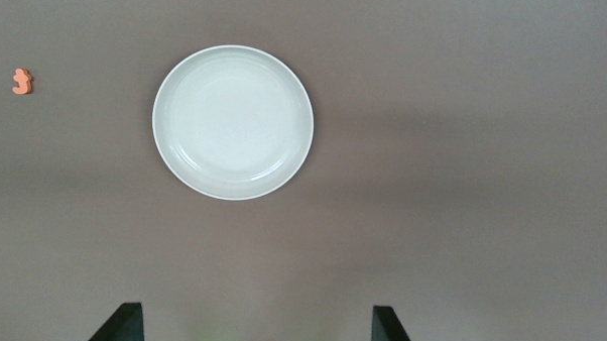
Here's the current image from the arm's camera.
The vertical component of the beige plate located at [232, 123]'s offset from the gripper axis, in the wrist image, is 8.2 cm up.
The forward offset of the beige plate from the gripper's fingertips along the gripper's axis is 35.1 cm.
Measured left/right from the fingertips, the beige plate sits 5.6 cm left.
